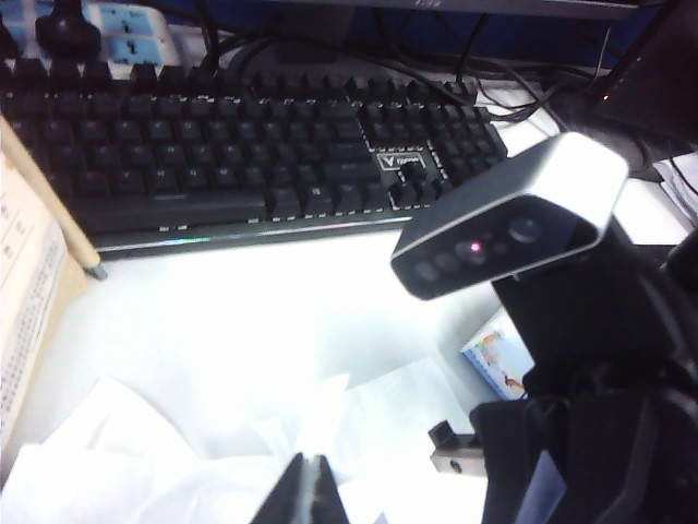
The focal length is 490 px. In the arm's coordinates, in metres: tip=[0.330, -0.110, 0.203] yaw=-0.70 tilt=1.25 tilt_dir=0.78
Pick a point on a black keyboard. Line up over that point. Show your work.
Black keyboard: pixel (251, 154)
Going straight down, the gripper lands: below the image
Offset right in the image ≈ -0.034 m
Offset up in the image ≈ 0.244 m
Image right, in the arm's axes = (cos(yaw), sin(yaw)) = (cos(-0.70), sin(-0.70)) = (0.765, -0.644)
Image up, in the arm's axes = (-sin(yaw), cos(yaw)) = (0.644, 0.765)
Move = offset right * image right + offset up * image up = -0.034 * (0.765, -0.644) + 0.244 * (0.644, 0.765) = (0.131, 0.209) m
New position = tip + move = (0.330, -0.110) + (0.131, 0.209) = (0.461, 0.099) m
Distance to move = sqrt(0.131^2 + 0.209^2) = 0.247 m
Lined up before moving (within 0.02 m)? 0.247 >= 0.02, so no
